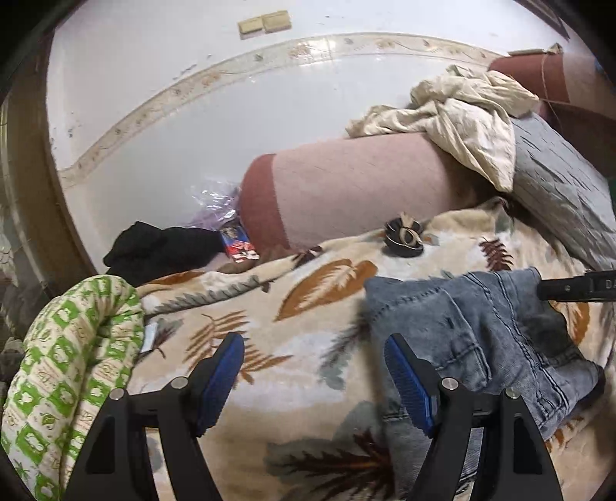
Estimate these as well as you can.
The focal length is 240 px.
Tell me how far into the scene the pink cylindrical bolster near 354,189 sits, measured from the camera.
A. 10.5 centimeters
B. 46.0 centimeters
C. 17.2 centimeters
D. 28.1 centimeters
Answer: B
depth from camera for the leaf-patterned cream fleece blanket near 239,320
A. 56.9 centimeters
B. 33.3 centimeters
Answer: B
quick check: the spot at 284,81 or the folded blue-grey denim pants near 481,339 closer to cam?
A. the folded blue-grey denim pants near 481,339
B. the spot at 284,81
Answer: A
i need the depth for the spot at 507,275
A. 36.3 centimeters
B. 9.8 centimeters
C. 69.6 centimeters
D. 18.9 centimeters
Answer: D
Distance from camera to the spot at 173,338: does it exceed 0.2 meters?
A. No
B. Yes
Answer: B
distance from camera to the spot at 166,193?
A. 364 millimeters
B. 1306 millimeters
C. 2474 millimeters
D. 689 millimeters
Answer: D
